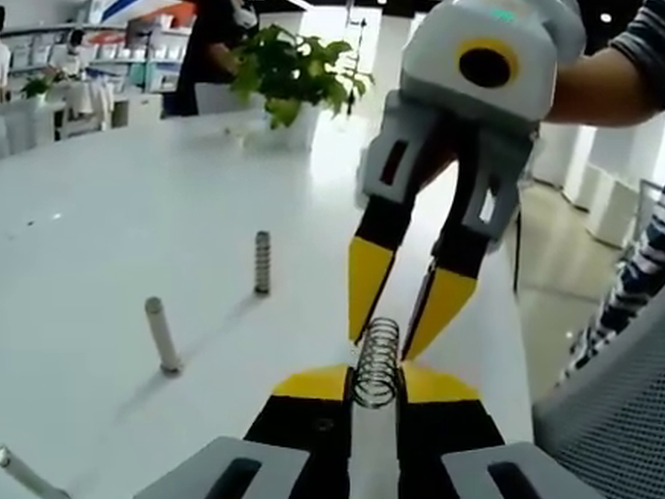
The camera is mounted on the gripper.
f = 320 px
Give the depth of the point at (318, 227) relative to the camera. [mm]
413 mm, roughly.
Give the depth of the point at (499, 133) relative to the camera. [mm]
147 mm, roughly.
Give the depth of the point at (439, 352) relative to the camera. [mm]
234 mm, roughly.
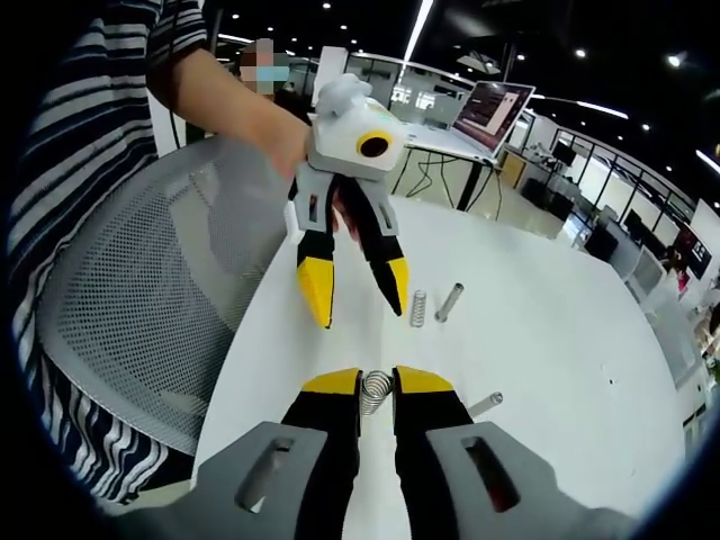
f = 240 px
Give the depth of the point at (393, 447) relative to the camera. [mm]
160 mm, roughly.
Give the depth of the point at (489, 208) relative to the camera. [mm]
3034 mm, roughly.
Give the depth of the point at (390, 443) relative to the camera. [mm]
163 mm, roughly.
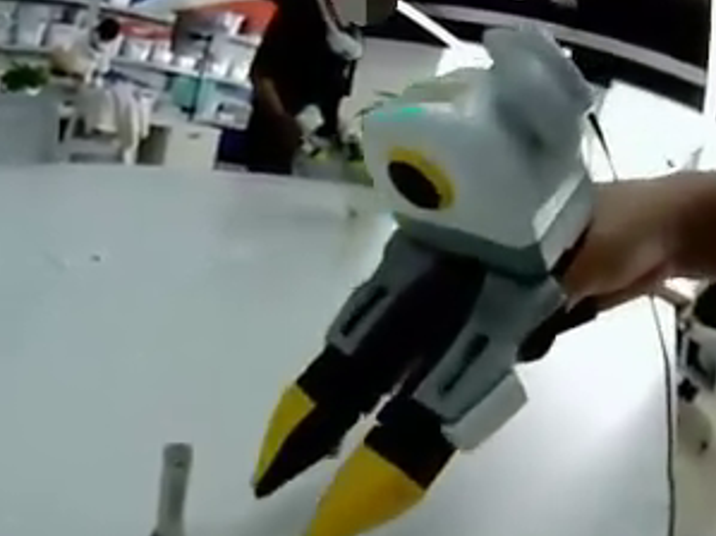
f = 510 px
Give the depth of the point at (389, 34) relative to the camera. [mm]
6044 mm, roughly.
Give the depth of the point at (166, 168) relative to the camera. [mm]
1172 mm, roughly.
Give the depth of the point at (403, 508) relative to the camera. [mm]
169 mm, roughly.
